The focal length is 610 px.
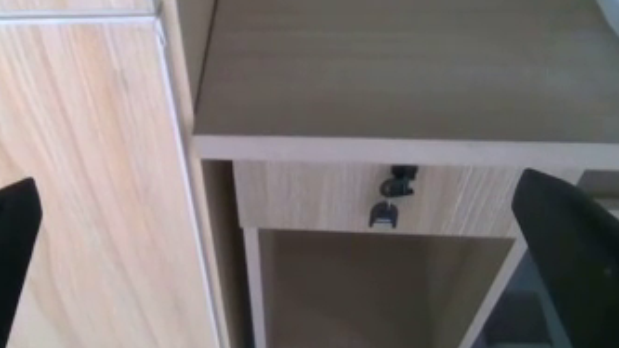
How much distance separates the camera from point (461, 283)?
815 mm

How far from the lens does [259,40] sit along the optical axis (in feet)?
1.797

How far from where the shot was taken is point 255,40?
54.8 cm

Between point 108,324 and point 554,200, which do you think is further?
point 108,324

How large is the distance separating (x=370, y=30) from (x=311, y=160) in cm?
14.6

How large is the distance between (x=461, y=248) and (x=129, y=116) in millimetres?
520

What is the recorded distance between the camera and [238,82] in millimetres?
510

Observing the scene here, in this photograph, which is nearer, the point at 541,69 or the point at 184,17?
the point at 184,17

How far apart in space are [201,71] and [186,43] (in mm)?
69

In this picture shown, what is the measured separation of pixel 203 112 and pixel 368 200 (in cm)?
16.1

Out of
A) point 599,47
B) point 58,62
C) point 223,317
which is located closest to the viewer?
point 58,62

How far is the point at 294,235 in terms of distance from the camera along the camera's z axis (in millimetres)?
1086

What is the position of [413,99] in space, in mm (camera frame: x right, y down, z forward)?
(80, -58, 502)

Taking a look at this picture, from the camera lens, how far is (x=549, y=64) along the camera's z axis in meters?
0.533

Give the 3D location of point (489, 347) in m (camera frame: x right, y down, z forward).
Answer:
(0.314, 0.308, 1.103)

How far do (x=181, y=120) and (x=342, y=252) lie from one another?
64.9 centimetres

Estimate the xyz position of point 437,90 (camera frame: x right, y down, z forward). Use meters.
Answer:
(0.100, -0.066, 0.509)

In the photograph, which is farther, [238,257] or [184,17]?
[238,257]

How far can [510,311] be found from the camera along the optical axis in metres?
1.120

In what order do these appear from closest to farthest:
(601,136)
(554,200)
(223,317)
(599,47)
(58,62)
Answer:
(554,200)
(58,62)
(601,136)
(599,47)
(223,317)

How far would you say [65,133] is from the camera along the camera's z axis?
0.465m

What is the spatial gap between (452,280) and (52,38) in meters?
0.635

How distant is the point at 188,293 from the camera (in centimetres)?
65.3
